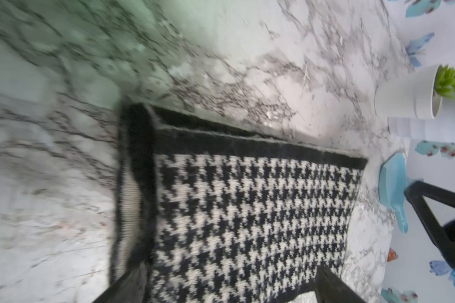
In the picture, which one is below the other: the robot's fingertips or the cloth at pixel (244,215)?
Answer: The robot's fingertips
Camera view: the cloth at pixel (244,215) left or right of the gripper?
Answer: Right
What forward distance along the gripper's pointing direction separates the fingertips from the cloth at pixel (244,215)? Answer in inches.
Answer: 3.4 in
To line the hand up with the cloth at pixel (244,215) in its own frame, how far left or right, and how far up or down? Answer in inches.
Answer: Right by 0.8 in / down by 1.5 in
